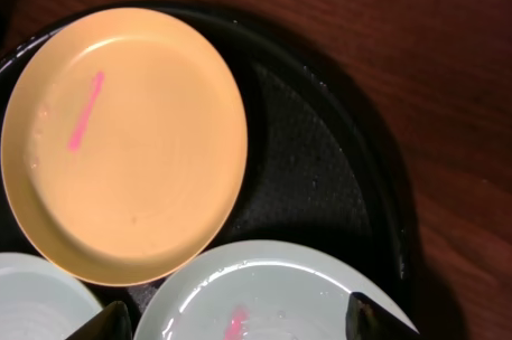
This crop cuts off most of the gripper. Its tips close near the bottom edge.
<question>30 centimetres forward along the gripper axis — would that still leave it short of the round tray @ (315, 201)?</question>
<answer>No.</answer>
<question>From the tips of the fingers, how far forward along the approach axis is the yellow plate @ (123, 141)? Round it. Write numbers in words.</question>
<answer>Eighteen centimetres.</answer>
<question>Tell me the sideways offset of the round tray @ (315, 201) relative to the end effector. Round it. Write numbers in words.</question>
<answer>Five centimetres right.</answer>
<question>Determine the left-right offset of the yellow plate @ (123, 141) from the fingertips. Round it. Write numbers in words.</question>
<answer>Eight centimetres left.</answer>
